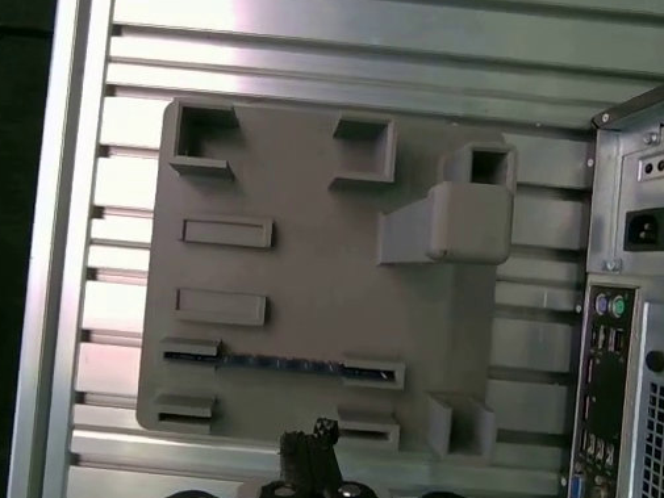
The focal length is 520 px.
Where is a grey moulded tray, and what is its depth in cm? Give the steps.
Location: (284, 323)
Edges: (150, 263), (493, 291)
Apparent size = sqrt((493 - 150)^2 + (291 - 263)^2) = 344 px
Actual size: about 21.7 cm
Depth = focal length * actual size / apparent size = 520 * 21.7 / 344 = 32.8 cm
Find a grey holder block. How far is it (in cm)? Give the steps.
Location: (463, 427)
Edges: (429, 424), (495, 426)
Apparent size = sqrt((495 - 429)^2 + (426 - 424)^2) = 66 px
Actual size: about 3.6 cm
Depth = focal length * actual size / apparent size = 520 * 3.6 / 66 = 28.4 cm
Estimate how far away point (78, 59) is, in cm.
33.9
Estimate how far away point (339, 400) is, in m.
0.325
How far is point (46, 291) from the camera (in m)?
0.333
